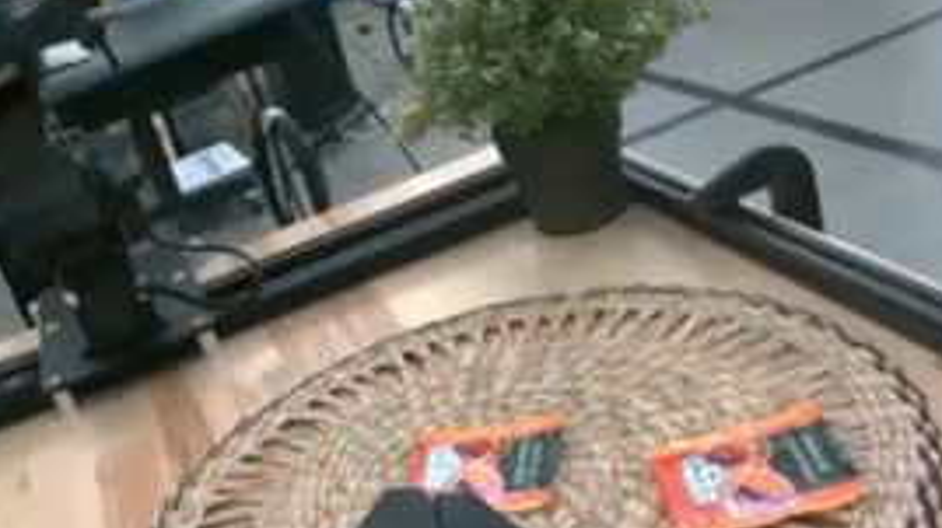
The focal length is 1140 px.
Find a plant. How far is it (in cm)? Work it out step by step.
Position in the image: (548, 12)
Opposite edges: (413, 8), (686, 22)
Apparent span = √((686 - 413)² + (22 - 8)²) = 273 px
Actual span ≈ 16.9 cm
Distance from the camera = focal length · actual span / apparent span = 1140 · 16.9 / 273 = 70.6 cm
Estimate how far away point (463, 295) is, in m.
0.75
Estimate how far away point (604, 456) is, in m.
0.53
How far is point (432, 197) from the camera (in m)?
0.87
